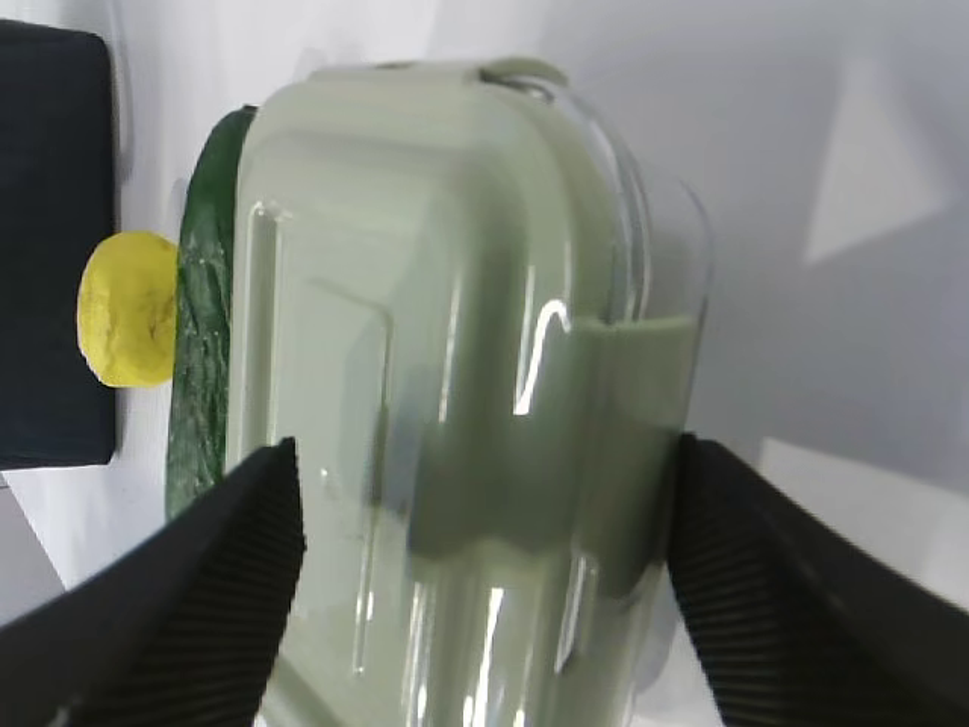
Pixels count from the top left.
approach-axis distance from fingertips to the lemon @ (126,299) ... 183 mm
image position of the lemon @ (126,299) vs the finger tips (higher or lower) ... higher
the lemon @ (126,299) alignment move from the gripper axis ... 138 mm left, 37 mm down
